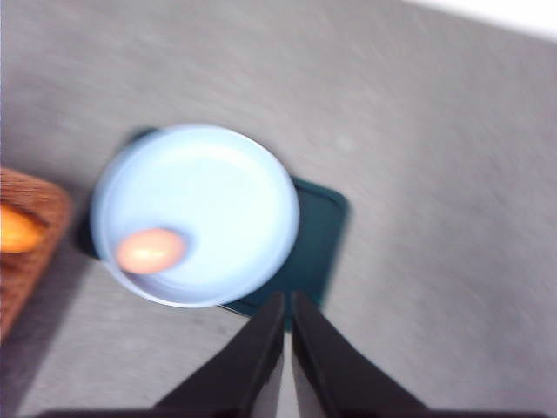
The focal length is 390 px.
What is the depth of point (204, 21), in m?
0.544
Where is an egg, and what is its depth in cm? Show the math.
Location: (150, 252)
Endpoints: (147, 229), (154, 272)
Span in pixels = √((154 − 147)² + (272 − 229)²) = 44 px
Actual span ≈ 4.1 cm
Depth = focal length × actual span ÷ span in pixels = 390 × 4.1 ÷ 44 = 36.3 cm
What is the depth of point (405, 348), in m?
0.394
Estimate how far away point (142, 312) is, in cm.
39.1
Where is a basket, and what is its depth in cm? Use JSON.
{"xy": [36, 196], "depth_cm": 37.3}
